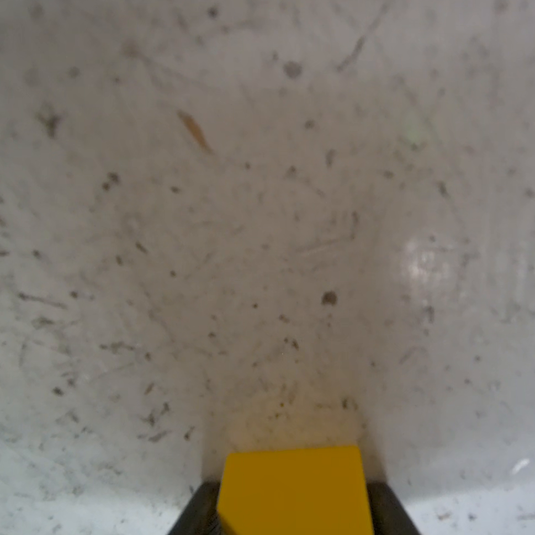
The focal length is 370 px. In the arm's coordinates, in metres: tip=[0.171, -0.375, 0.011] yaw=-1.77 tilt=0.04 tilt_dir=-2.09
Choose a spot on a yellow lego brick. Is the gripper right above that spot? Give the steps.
Yellow lego brick: at (298, 513)
Where the gripper would land: (294, 501)
Gap right in the picture ≈ 0.001 m
Gap up in the picture ≈ 0.021 m (as if seen from straight overhead; perspective puts the point's pixel below the landing spot)
Picture right, in the arm's axes = (cos(yaw), sin(yaw)) = (cos(-1.77), sin(-1.77)) = (-0.198, -0.980)
Picture up, in the arm's axes = (-sin(yaw), cos(yaw)) = (0.980, -0.198)
Move = gap right · picture right + gap up · picture up = 0.001 · (-0.198, -0.980) + 0.021 · (0.980, -0.198) = (0.020, -0.005) m
Goal = tip + move = (0.171, -0.375) + (0.020, -0.005) = (0.191, -0.380) m
Length of the move = √(0.020² + (-0.005)²) = 0.021 m
Lined up (within 0.02 m)? 0.021 ≥ 0.02, so no
